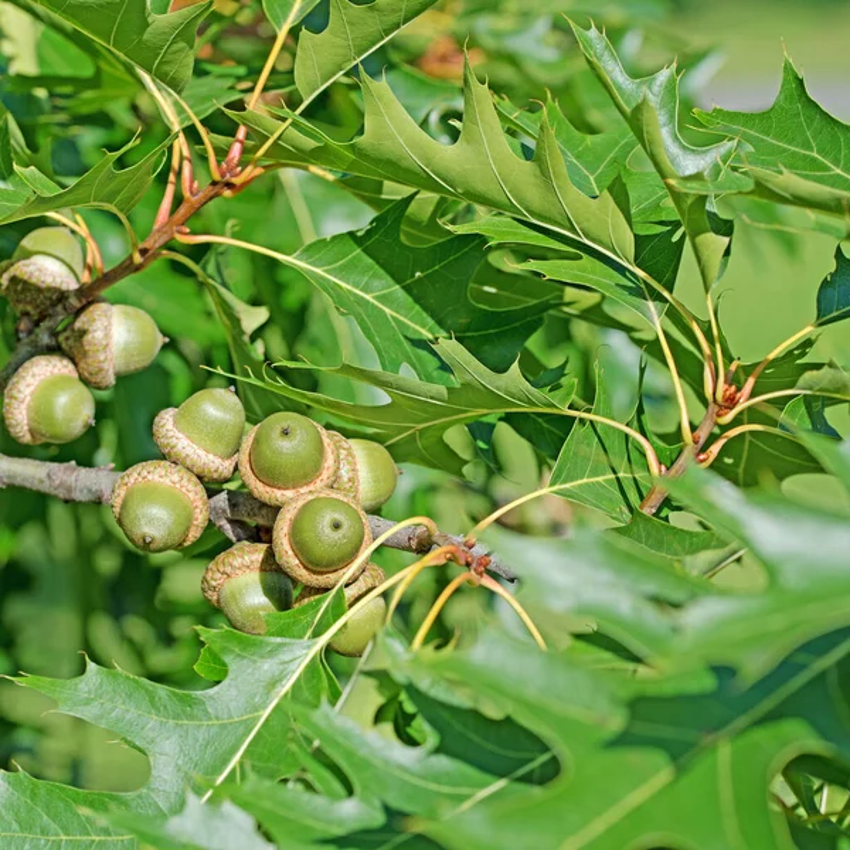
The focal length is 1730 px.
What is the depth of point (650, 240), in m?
0.26
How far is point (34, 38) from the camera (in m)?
0.36
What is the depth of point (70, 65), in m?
0.36
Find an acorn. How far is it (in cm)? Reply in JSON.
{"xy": [111, 342], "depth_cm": 28.6}
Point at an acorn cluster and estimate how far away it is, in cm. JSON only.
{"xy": [276, 480], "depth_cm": 26.0}
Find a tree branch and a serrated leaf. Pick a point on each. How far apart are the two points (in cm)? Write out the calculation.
Tree branch: pixel (682, 462), depth: about 25.2 cm
Serrated leaf: pixel (458, 165), depth: about 25.5 cm
Offset across the image: about 5.4 cm
Depth offset = 25.5 - 25.2 = 0.3 cm
Straight-line distance = sqrt(offset across the image^2 + depth offset^2) = sqrt(5.4^2 + 0.3^2) = 5.4 cm
